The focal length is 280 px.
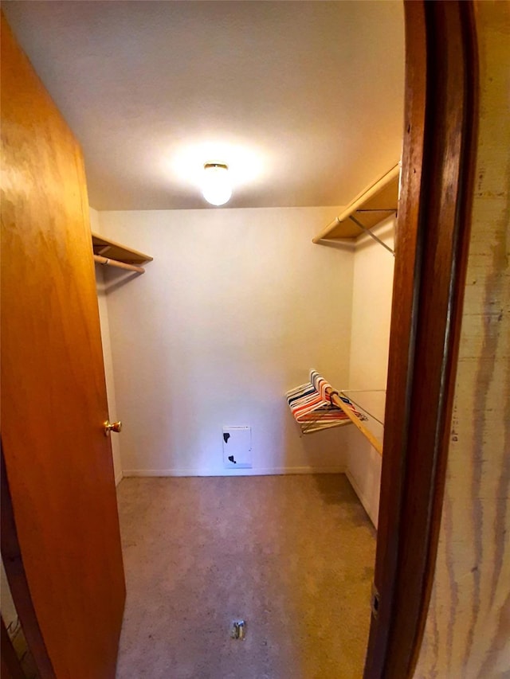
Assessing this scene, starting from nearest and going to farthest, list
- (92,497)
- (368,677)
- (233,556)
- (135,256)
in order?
(368,677)
(92,497)
(233,556)
(135,256)

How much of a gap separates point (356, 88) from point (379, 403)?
1.60m

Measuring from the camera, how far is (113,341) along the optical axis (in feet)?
7.71

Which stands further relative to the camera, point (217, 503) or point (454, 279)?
point (217, 503)

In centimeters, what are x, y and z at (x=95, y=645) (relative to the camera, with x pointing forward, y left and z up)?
(97, 55, -106)

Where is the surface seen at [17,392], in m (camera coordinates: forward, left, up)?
(0.62, 0.53, -0.12)

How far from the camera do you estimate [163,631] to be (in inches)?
52.4

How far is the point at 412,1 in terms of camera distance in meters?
0.41

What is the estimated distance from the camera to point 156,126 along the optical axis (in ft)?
3.78

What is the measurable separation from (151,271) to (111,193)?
0.60 metres

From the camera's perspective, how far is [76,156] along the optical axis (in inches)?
40.0

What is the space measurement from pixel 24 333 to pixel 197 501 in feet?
6.64

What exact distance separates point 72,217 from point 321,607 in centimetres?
209

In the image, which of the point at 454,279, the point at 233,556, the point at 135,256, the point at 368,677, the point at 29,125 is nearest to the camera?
the point at 454,279

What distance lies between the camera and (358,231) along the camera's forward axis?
2.06 m

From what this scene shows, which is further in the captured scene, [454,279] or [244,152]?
[244,152]

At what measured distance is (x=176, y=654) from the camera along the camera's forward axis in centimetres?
124

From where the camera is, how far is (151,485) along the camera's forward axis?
7.85ft

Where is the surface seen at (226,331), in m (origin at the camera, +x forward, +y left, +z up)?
(2.36, 0.24, 0.07)

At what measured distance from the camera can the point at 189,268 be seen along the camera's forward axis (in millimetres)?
2266

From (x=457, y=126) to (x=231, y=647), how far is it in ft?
6.40

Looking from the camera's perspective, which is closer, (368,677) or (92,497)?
(368,677)

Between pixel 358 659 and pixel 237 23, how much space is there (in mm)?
2350
